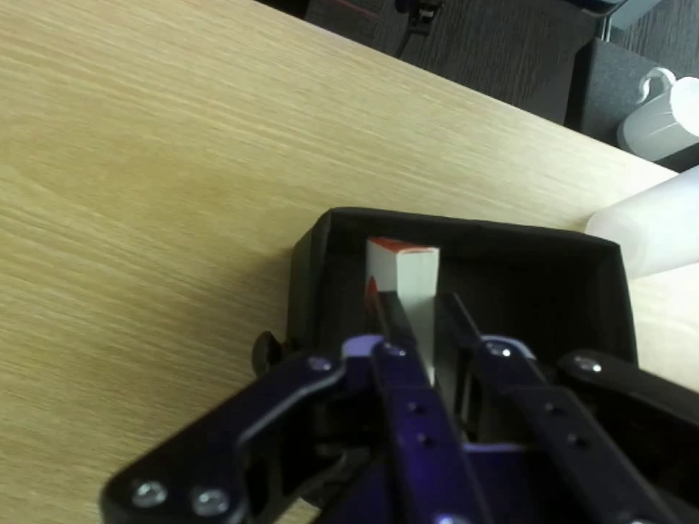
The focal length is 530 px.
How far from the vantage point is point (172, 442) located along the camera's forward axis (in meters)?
0.09

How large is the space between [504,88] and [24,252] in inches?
54.10

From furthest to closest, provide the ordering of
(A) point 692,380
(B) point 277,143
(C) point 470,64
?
(C) point 470,64 → (A) point 692,380 → (B) point 277,143

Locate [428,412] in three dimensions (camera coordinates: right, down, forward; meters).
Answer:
(0.014, 0.027, 0.098)

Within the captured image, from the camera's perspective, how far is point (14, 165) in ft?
0.91

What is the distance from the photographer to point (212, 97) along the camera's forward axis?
31.8 centimetres

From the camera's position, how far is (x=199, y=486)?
84mm

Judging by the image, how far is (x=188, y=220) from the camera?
297mm

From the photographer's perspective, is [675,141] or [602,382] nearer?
[602,382]

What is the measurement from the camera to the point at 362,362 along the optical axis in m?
0.13

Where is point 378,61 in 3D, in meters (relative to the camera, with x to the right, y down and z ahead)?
(0.019, -0.134, 0.358)

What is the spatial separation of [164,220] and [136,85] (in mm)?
84

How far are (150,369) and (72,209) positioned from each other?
9.5 centimetres

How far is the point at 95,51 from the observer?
0.996ft

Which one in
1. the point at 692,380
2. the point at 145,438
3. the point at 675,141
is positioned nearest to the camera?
the point at 145,438

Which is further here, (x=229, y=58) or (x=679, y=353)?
(x=679, y=353)

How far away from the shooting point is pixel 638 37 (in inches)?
64.86

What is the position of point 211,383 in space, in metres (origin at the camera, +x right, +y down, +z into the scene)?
(-0.074, 0.065, 0.282)

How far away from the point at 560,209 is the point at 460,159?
79mm

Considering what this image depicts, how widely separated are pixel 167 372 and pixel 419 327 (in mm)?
164

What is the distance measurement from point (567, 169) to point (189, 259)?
0.27 m

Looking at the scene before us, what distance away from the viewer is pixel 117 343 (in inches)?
10.72
